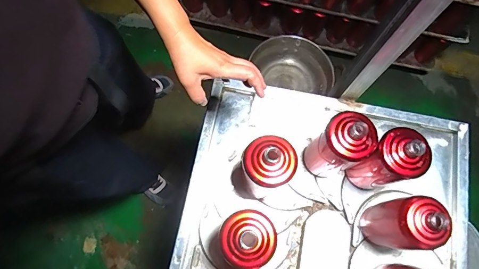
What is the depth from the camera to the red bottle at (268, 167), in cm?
59.6
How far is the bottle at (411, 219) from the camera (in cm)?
57.3
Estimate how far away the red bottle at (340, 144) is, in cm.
61.3
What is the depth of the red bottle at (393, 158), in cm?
59.2
